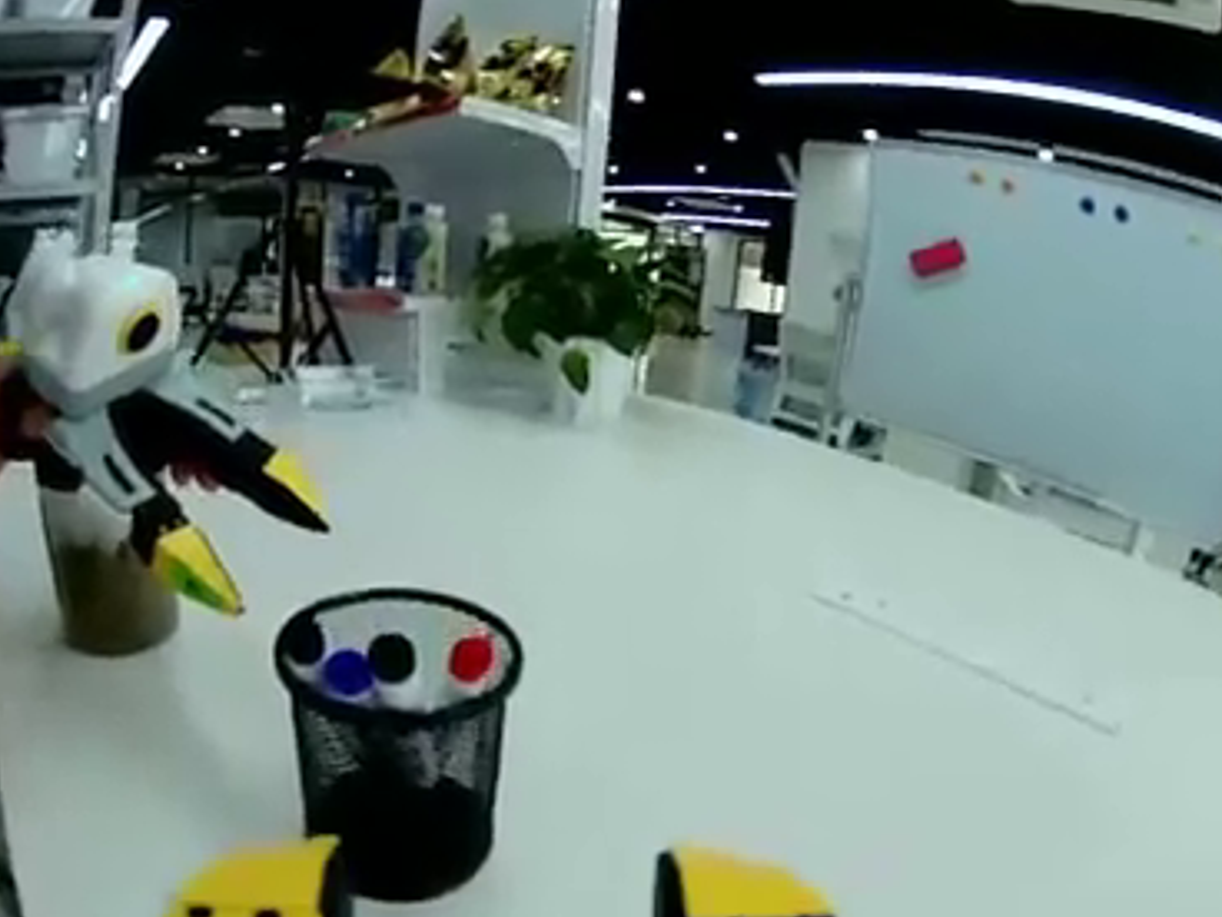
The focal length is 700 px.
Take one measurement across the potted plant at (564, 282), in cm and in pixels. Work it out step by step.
True span ≈ 25.3 cm
Opposite edges: (522, 240), (637, 355)
Span in pixels = √((637 − 522)² + (355 − 240)²) = 163 px
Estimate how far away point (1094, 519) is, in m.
1.07
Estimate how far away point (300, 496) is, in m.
0.36
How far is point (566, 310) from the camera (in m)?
1.00
